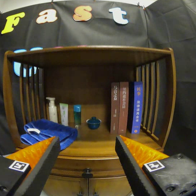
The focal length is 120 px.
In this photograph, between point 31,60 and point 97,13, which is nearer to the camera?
point 31,60

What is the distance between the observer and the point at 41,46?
1.236 meters

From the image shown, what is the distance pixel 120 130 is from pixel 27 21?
1.920 metres

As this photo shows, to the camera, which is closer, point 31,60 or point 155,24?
point 31,60

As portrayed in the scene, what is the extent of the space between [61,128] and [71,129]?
1.86 inches

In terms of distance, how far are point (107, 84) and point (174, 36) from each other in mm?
1130

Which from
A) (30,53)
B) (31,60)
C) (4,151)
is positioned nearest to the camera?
(30,53)

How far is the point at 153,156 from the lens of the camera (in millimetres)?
87

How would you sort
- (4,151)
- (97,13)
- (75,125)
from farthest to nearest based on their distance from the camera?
(97,13) → (4,151) → (75,125)

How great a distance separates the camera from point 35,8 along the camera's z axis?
1.149 m

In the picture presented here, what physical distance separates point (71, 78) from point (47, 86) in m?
0.179

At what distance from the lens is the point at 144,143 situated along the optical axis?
0.448 meters

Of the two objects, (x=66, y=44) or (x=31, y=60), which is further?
(x=66, y=44)

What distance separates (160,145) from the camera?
411 millimetres

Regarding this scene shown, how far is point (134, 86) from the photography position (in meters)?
0.551

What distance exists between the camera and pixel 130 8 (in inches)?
54.25

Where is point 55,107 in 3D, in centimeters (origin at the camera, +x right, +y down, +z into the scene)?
(-24.3, 6.7, 65.3)

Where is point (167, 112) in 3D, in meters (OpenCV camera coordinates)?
(0.280, 0.071, 0.416)

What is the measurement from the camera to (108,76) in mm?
717

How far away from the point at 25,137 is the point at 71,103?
391 millimetres

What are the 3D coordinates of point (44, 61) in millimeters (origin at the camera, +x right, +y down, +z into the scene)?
(-258, -198, 506)

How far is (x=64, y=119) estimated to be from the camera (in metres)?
0.647

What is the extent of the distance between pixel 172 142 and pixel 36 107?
1.269m
